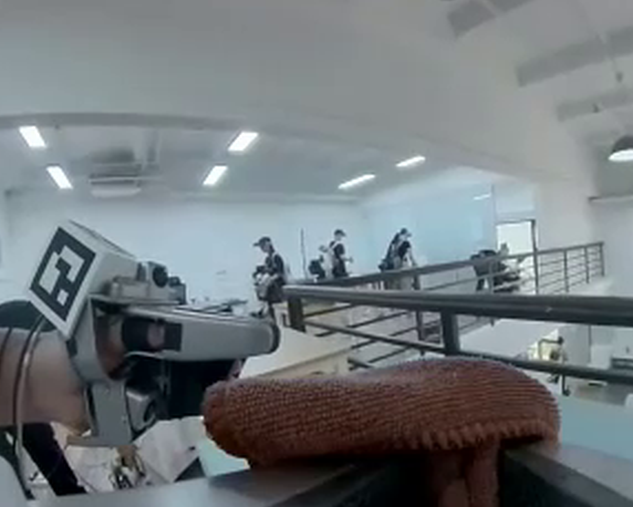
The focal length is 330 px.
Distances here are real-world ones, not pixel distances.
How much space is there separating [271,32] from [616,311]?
295.7 centimetres

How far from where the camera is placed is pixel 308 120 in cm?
272.1

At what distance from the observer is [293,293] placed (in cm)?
242.9

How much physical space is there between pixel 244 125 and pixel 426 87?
6.475 ft

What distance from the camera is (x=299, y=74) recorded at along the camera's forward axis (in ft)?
8.781

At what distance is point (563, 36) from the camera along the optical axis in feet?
9.628

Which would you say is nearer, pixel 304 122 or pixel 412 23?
pixel 304 122

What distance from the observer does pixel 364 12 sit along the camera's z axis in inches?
114.68

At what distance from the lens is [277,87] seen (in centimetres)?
259.7

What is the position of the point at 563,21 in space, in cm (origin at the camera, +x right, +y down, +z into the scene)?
(249.2, -278.6, 267.7)

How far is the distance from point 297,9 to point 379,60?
2.919 feet

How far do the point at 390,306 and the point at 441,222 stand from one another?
4.937 m

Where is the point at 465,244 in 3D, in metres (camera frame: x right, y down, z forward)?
(2.595, -0.181, 5.538)

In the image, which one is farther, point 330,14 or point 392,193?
point 392,193

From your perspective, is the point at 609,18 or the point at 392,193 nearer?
the point at 609,18

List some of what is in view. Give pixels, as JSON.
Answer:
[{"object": "cloth", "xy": [392, 421]}]

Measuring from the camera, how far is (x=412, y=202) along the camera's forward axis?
6307 millimetres

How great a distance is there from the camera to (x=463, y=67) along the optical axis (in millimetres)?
3540
